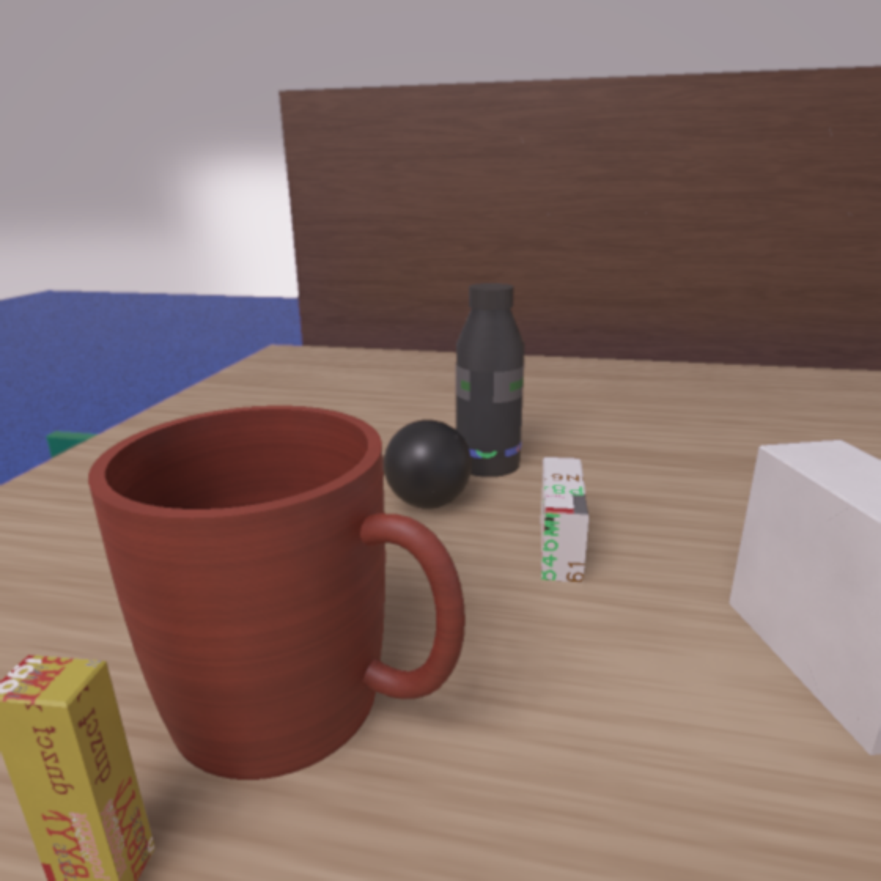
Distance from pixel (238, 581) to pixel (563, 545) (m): 0.19
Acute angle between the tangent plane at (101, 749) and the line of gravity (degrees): 0
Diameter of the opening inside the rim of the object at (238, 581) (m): 0.09
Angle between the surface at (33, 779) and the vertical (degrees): 0
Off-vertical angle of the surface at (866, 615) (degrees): 0
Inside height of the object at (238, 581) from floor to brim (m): 0.11
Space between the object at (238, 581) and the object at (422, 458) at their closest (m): 0.10
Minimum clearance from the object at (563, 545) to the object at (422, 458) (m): 0.04
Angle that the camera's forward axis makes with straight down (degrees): 68
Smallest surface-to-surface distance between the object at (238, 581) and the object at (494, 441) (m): 0.18
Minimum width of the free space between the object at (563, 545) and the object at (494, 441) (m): 0.06
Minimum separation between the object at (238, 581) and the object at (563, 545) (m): 0.10
